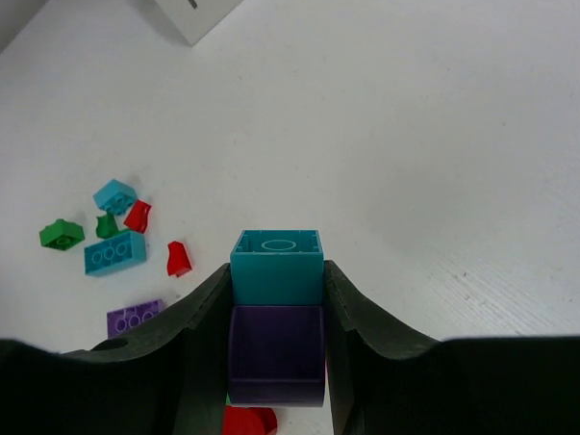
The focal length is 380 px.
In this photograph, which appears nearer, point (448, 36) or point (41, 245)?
point (448, 36)

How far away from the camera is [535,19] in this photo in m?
0.349

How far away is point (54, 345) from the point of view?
1.383 ft

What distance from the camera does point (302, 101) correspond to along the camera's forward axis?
0.403 m

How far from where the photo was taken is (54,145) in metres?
0.506

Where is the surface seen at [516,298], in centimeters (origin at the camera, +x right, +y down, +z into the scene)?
(17.9, 6.4, 29.5)

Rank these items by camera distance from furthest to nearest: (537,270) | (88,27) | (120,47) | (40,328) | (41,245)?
(88,27), (120,47), (41,245), (40,328), (537,270)

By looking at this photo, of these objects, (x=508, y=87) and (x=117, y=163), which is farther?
(x=117, y=163)

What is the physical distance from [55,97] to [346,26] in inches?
16.14

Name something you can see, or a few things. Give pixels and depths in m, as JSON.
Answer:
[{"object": "teal brick", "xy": [277, 262], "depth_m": 0.131}, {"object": "purple brick", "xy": [277, 353], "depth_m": 0.129}]

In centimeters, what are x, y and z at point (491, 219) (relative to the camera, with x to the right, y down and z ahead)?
(16.9, 0.2, 31.6)

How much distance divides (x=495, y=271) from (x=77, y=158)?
490mm

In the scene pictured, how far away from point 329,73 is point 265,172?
125 mm

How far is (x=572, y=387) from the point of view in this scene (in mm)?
31

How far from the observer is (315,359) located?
0.127 meters

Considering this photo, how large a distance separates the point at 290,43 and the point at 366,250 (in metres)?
0.251

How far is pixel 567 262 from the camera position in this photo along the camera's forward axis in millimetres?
290

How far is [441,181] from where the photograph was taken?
1.103ft
